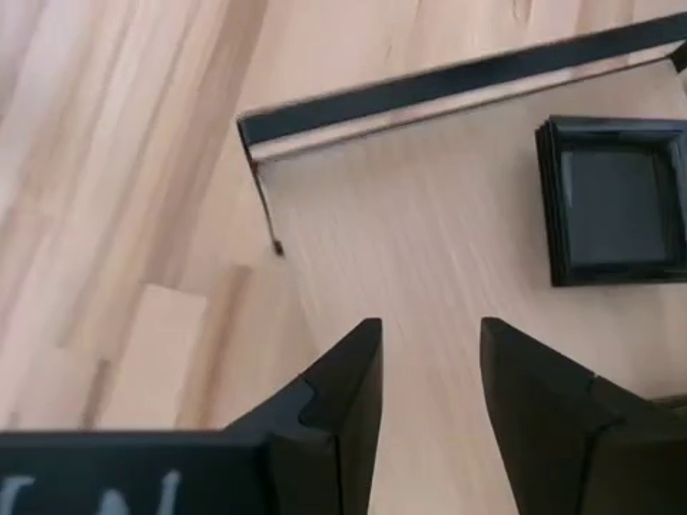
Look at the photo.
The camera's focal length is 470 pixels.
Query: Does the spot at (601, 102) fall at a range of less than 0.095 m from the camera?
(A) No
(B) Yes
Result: (A)
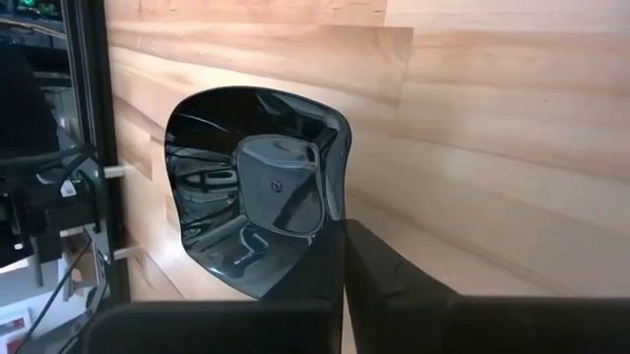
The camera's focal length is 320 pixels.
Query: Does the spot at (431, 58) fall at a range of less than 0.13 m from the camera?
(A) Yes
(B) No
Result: (A)
